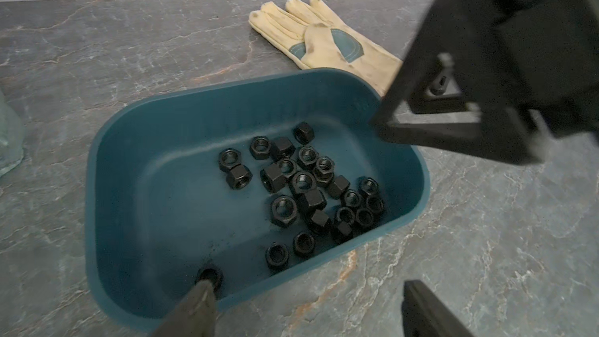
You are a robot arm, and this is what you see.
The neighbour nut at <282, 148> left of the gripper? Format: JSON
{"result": true}
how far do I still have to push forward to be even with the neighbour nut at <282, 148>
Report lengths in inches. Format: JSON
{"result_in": 6.7}
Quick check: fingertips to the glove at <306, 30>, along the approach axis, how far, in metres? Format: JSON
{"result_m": 0.360}
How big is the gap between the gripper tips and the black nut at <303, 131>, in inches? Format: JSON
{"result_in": 7.8}
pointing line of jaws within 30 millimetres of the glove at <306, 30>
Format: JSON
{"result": false}
